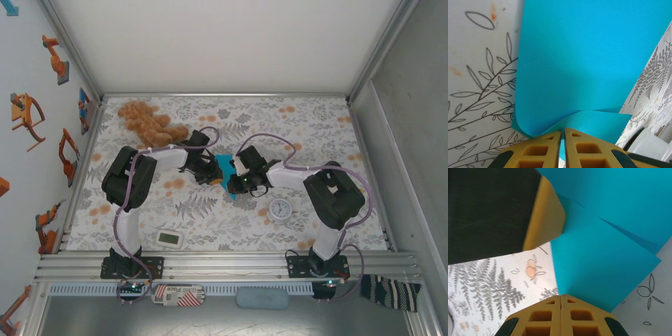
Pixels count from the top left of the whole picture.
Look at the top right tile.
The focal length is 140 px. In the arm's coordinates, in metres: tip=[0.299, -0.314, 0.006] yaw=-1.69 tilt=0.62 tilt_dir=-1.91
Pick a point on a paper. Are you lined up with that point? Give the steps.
Paper: at (588, 52)
Going straight down, the gripper lands at: (560, 134)
Error right in the image ≈ 0.018 m
Error up in the image ≈ 0.053 m
Image right, in the arm's axes = (cos(yaw), sin(yaw)) = (cos(-1.69), sin(-1.69)) = (-0.119, -0.993)
Image up, in the arm's axes = (-sin(yaw), cos(yaw)) = (0.993, -0.119)
Move = error right * image right + error up * image up = 0.018 * (-0.119, -0.993) + 0.053 * (0.993, -0.119) = (0.050, -0.024) m
New position = tip + move = (0.299, -0.314) + (0.050, -0.024) = (0.349, -0.338) m
Distance to move = sqrt(0.050^2 + (-0.024)^2) = 0.055 m
Lined up (within 0.02 m)? 0.055 >= 0.02, so no
